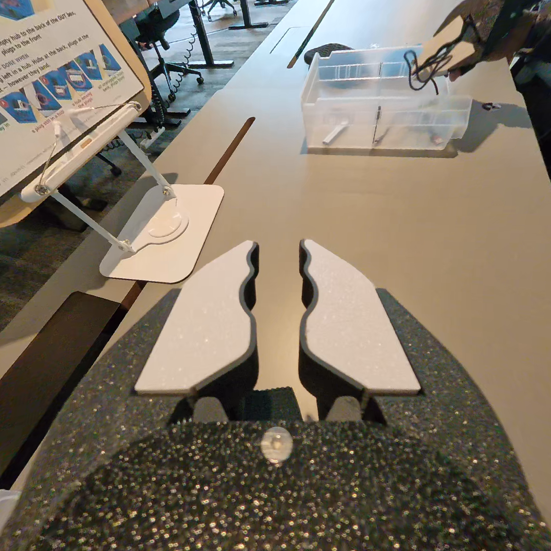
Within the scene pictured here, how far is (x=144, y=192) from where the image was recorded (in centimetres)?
54.4

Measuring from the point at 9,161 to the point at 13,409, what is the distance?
30.0 cm

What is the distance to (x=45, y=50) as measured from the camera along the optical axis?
1.021 ft

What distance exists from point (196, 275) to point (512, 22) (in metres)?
0.614

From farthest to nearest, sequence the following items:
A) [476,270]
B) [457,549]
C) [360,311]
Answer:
[476,270], [360,311], [457,549]

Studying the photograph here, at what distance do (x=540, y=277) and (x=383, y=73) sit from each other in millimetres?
514

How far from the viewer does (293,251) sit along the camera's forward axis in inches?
16.22

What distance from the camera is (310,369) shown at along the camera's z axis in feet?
0.234

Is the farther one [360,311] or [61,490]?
[360,311]

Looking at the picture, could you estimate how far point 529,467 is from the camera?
0.804 feet

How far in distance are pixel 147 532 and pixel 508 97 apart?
851mm

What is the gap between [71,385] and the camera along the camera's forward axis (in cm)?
35.3

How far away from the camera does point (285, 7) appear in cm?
368.3

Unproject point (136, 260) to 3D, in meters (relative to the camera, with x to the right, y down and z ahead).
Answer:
(-0.230, -0.025, 0.441)

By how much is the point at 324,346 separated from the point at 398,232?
385 millimetres

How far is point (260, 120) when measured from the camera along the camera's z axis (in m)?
0.642

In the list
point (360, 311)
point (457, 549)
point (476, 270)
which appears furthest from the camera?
point (476, 270)

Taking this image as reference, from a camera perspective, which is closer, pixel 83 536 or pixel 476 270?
pixel 83 536

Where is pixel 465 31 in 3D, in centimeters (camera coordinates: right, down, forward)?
(31.5, -40.3, 41.5)

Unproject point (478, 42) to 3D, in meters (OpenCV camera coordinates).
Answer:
(0.330, -0.379, 0.408)

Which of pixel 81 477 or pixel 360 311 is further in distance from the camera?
pixel 360 311

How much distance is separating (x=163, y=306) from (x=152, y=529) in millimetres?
57

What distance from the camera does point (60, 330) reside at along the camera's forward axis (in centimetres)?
39.3
